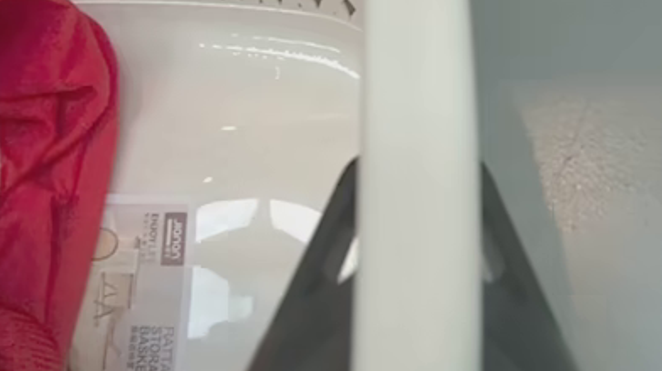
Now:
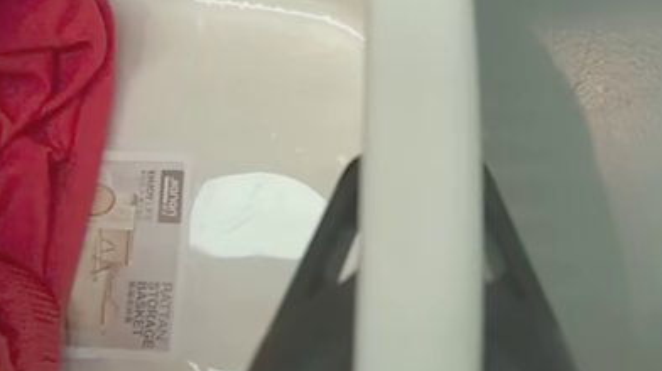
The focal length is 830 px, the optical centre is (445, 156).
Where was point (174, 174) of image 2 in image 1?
[177, 216]
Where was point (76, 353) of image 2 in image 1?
out of view
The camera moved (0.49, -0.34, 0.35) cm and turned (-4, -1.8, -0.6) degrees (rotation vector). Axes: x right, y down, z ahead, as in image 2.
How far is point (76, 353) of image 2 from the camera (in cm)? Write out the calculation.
Match in image 1: out of view, so can't triangulate
Depth ≈ 23.4 cm
